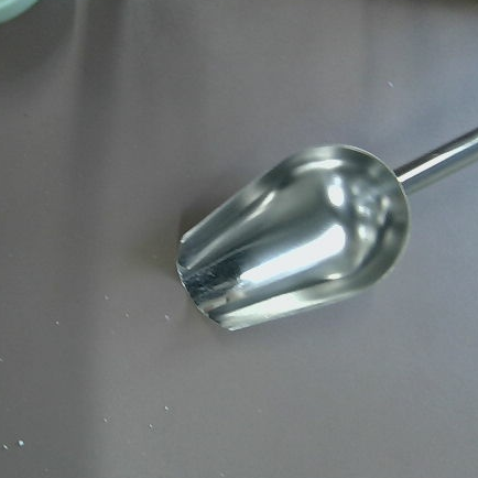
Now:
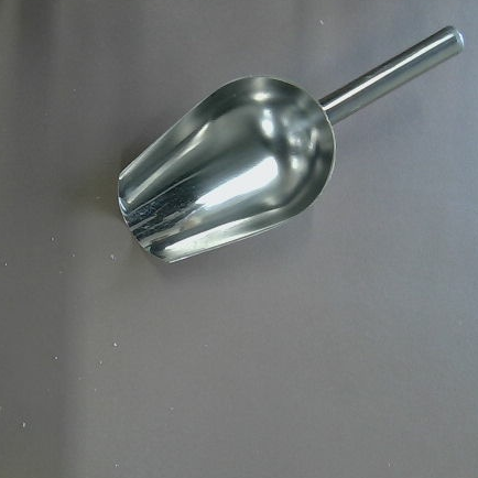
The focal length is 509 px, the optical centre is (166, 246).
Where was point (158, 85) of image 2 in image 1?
[220, 144]
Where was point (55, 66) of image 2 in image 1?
[116, 121]
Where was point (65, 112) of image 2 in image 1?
[124, 169]
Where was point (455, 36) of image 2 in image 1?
out of view
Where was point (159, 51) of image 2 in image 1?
[222, 109]
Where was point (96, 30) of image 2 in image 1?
[159, 85]
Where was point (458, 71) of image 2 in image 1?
out of view
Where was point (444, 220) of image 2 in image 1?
out of view
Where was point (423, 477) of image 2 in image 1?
out of view
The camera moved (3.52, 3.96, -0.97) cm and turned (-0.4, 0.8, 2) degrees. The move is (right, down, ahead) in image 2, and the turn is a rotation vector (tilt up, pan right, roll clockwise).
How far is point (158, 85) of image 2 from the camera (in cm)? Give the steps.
In image 1: (220, 144)
Lens distortion: small
With the camera's turn undone = (220, 144) rotated by (0.4, -0.8, -2) degrees = (209, 139)
Shift in y = 139 − 85 = 54 px
Pixels from centre = 139 − 246 = -107 px
Depth = (focal length × move down − pixels from centre × move ahead) / shift = (509 × 3.96 − (-107) × (-0.97)) / 54 = (2015.64 − 103.79) / 54 = 1911.85 / 54 = 35.4 cm
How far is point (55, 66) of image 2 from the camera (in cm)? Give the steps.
In image 1: (116, 121)
Lens distortion: small
With the camera's turn undone = (116, 121) rotated by (0.4, -0.8, -2) degrees = (104, 119)
Shift in y = 119 − 66 = 53 px
Pixels from centre = 119 − 246 = -127 px
Depth = (focal length × move down − pixels from centre × move ahead) / shift = (509 × 3.96 − (-127) × (-0.97)) / 53 = (2015.64 − 123.19) / 53 = 1892.45 / 53 = 35.7 cm
